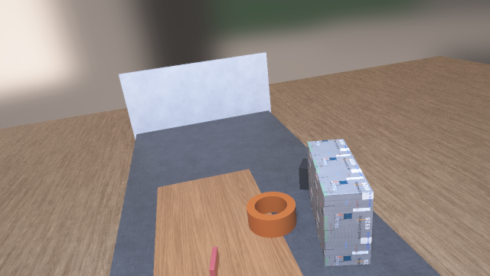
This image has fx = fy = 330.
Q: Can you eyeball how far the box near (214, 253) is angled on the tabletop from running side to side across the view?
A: 89 deg.
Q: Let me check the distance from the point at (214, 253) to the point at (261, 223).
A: 4.9in.
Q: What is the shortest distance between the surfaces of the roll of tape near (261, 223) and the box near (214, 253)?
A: 4.1in.
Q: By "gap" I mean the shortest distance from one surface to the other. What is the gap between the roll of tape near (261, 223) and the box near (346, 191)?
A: 1.6in.
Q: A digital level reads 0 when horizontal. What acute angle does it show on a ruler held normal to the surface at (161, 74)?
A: 0 deg.
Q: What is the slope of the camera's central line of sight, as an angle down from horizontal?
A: 23 deg.
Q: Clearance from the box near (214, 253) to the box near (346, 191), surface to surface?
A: 8.4in.
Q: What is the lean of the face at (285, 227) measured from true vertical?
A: 0 deg.
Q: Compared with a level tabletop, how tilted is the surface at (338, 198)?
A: 88 deg.
